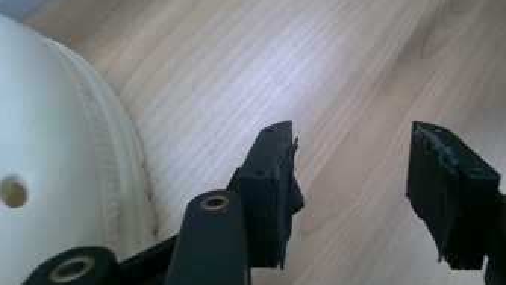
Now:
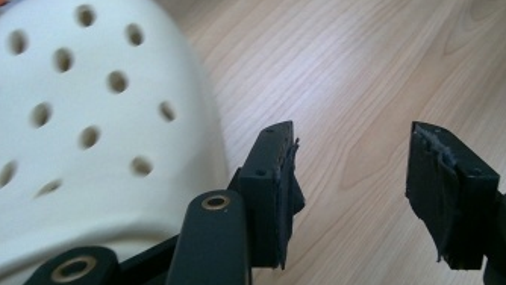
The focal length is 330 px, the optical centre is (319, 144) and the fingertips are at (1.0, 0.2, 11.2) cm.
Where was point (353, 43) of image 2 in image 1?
[312, 49]
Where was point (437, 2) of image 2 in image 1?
out of view
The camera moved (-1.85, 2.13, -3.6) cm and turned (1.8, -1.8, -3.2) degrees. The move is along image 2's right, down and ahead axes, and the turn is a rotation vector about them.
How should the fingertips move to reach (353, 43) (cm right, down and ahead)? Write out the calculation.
Match in image 1: (312, 49)
Lens distortion: small
Corrected for the turn = (312, 49) rotated by (-1.8, 1.8, 3.2) degrees = (327, 60)
Parallax in x = 327 − 353 = -26 px
Pixels from centre = 327 − 319 = 8 px
Depth = (focal length × move right − pixels from centre × move ahead) / parallax = (330 × (-1.85) − 8 × (-3.6)) / (-26) = (-610.5 − (-28.8)) / (-26) = -581.7 / (-26) = 22.4 cm
Right of the camera = (x − centre x) × depth / focal length = (353 − 319) × 22.4 / 330 = 2.3 cm
Down from the camera = (y − centre y) × depth / focal length = (43 − 144) × 22.4 / 330 = -6.9 cm
From the fingertips = (right, down, depth) − fingertips = (2.3, -6.9, 22.4) − (1.0, 0.2, 11.2) = (1.3, -7.1, 11.2) cm
Is that point where the fingertips would close? no
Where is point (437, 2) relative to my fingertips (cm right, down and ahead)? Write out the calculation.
Match in image 1: out of view, so can't triangulate
Estimated depth ≈ 25.3 cm
Right of the camera = (x − centre x) × depth / focal length = (437 − 319) × 25.3 / 330 = 9.0 cm
Down from the camera = (y − centre y) × depth / focal length = (2 − 144) × 25.3 / 330 = -10.9 cm
From the fingertips = (right, down, depth) − fingertips = (9.0, -10.9, 25.3) − (1.0, 0.2, 11.2) = (8.0, -11.1, 14.1) cm
Is that point where the fingertips would close? no
